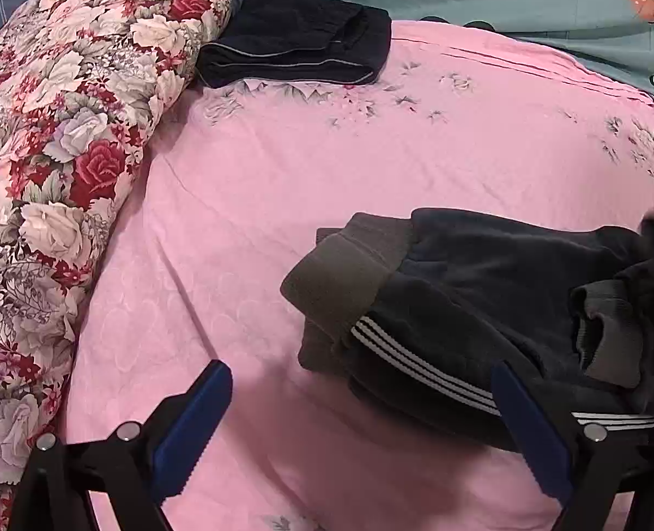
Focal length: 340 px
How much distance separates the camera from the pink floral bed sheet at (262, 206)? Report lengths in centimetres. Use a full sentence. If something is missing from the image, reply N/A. The depth of the pink floral bed sheet at (262, 206) is 28.9 cm.
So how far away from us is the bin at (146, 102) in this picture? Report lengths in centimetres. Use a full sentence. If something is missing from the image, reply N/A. N/A
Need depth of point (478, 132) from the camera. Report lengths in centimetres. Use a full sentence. The z-distance from the camera to point (478, 132) is 33.3 cm.
